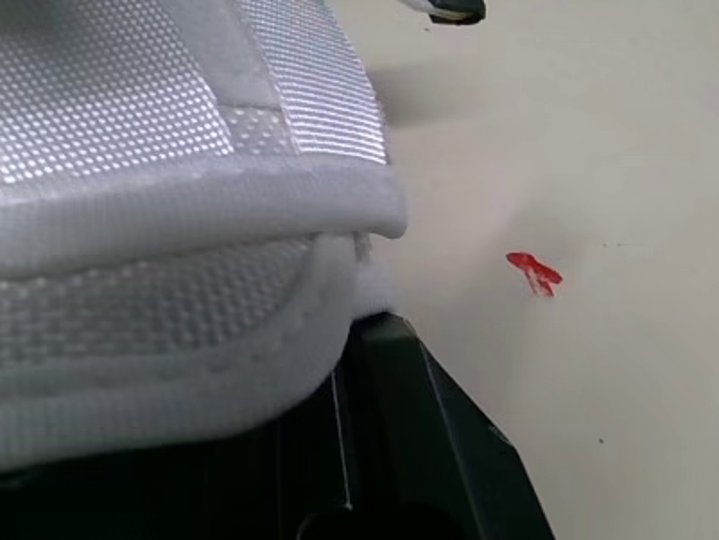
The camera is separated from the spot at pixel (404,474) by 5.9 cm.
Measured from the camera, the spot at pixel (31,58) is 5.7 cm away.
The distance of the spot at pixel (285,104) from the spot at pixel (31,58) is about 2.4 cm.
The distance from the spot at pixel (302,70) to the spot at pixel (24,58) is 2.8 cm.
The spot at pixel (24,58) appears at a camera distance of 5.7 cm.
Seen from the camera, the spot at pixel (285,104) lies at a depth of 6.8 cm.
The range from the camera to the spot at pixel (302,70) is 7.3 cm.
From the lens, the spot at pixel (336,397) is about 6.9 cm away.
